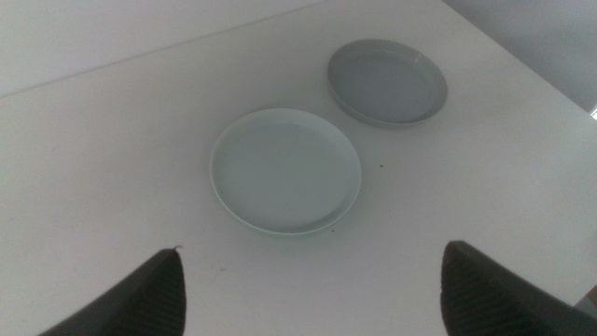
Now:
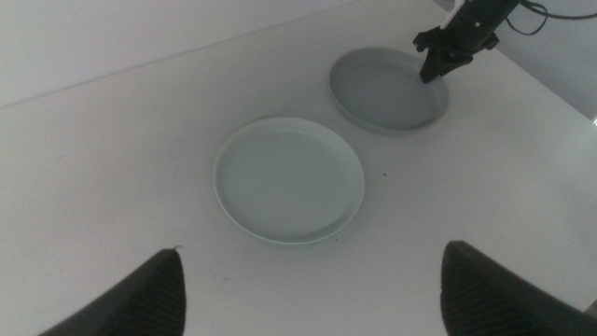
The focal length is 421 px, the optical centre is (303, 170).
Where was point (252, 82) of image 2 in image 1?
[249, 74]
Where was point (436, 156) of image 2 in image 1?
[433, 148]
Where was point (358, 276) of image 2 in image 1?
[354, 267]
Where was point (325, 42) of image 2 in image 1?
[322, 34]
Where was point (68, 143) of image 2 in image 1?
[65, 134]
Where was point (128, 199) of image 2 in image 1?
[124, 190]
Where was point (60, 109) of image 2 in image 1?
[56, 100]
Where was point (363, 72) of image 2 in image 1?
[361, 64]
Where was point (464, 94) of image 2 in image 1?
[461, 86]
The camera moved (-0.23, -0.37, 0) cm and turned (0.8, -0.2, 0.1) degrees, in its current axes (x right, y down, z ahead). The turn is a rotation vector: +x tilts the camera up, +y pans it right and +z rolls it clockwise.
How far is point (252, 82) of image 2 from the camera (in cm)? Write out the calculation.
In image 1: (249, 74)
Lens distortion: small
Without the rotation = (249, 74) rotated by (-0.8, 0.2, -0.1) degrees = (250, 80)
Parallax in x = 250 - 252 = -2 px, too small to triangulate
Depth by eye ≈ 64.1 cm
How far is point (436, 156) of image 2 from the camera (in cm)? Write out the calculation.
In image 1: (433, 148)
Lens distortion: small
Without the rotation = (433, 148) rotated by (-0.8, 0.2, -0.1) degrees = (434, 154)
Parallax in x = 434 - 436 = -2 px, too small to triangulate
Depth by eye ≈ 58.6 cm
